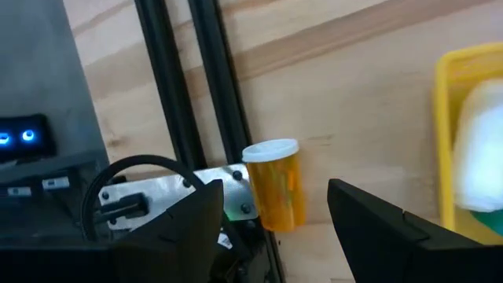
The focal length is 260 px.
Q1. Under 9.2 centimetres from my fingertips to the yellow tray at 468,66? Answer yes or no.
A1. No.

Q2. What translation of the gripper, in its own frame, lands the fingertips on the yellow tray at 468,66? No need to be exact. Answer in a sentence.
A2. In the end effector's own frame, reaching the yellow tray at 468,66 takes a move of 14 centimetres to the right, 5 centimetres up and 8 centimetres forward.

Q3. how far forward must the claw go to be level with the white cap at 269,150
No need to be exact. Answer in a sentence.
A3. The approach-axis offset between the TCP and the white cap at 269,150 is 8 centimetres.

